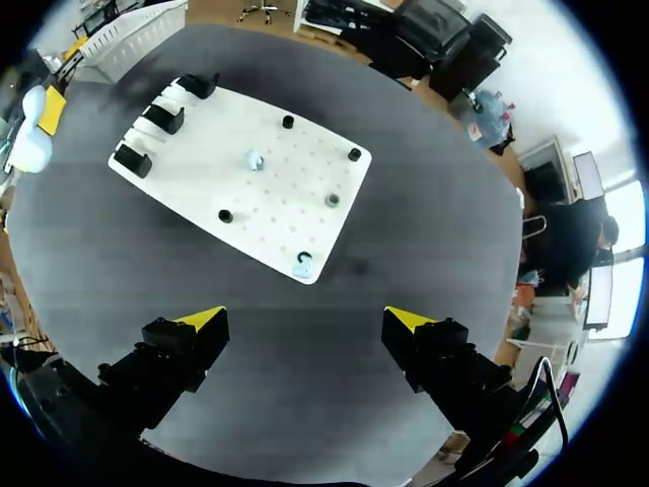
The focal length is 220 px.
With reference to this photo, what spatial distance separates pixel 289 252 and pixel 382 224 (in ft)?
0.340

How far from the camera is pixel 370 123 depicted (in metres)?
0.243

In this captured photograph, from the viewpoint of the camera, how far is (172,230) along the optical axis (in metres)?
0.182

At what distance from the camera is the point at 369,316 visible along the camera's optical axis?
205 mm

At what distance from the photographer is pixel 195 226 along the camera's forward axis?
7.35 inches

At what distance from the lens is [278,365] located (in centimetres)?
18.1

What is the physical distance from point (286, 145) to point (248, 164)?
4.8cm

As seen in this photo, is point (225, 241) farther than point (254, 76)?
No

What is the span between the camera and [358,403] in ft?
0.615

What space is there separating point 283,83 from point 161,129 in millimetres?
167

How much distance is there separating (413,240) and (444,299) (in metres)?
0.090

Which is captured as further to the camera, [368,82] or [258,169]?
[368,82]

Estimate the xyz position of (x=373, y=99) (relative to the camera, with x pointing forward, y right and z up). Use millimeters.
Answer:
(254, 88, 196)

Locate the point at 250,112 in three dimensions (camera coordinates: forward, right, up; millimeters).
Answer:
(210, -71, 143)

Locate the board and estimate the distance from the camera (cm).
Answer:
(204,168), 19.1 cm

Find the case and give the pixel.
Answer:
(29,141)

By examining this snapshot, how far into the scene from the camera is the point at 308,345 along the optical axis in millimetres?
190

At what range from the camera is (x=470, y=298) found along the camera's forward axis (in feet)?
0.769

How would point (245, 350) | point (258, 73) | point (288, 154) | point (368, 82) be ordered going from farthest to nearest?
point (368, 82)
point (258, 73)
point (288, 154)
point (245, 350)
